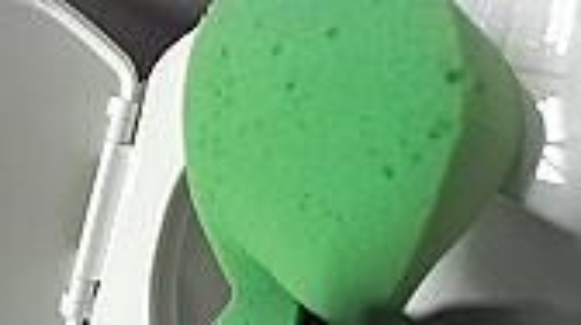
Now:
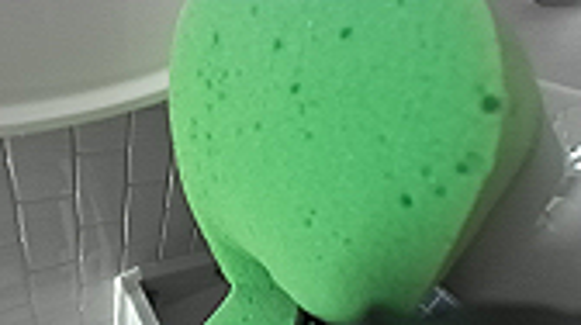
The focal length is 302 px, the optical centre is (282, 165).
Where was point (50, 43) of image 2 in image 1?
out of view
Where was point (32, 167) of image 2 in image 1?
out of view
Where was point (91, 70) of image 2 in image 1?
out of view
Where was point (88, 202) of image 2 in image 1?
out of view
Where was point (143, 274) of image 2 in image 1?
out of view
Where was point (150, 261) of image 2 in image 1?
out of view
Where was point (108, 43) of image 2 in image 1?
out of view
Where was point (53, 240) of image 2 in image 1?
out of view
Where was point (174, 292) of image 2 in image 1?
out of view
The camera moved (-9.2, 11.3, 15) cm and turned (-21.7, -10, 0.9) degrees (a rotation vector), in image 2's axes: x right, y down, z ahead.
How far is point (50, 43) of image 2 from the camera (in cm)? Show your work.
In image 1: out of view, so can't triangulate
Estimated depth ≈ 16.8 cm
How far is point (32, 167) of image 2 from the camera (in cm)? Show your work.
In image 1: out of view, so can't triangulate
Estimated depth ≈ 46.0 cm
